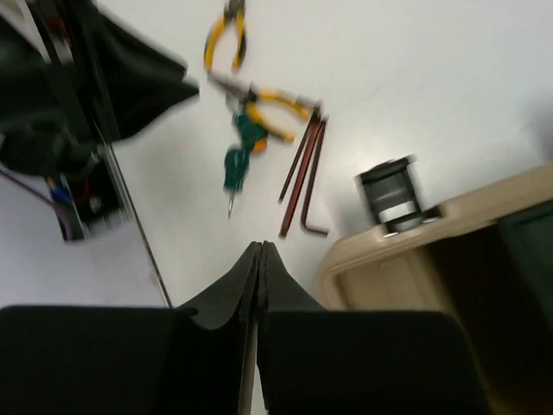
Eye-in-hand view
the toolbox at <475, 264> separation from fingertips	37 centimetres
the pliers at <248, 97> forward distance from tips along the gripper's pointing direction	35 centimetres
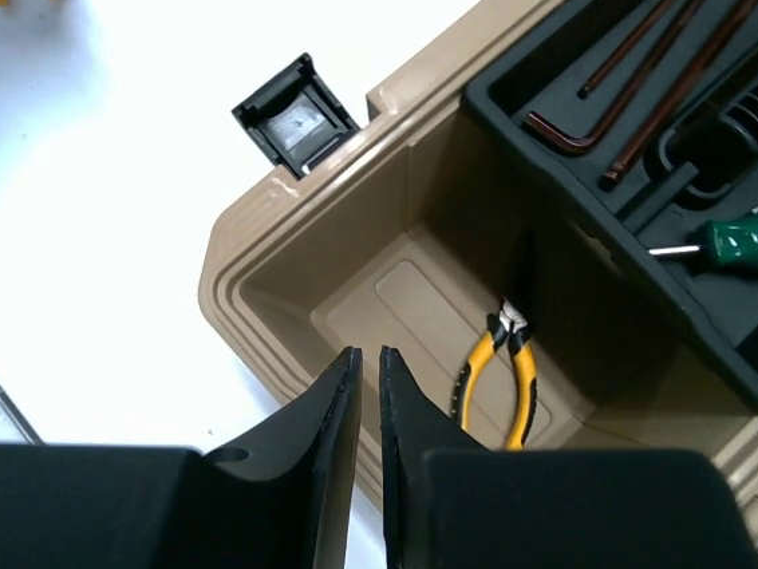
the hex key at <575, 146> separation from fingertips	20 centimetres
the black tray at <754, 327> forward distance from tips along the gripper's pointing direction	8 centimetres
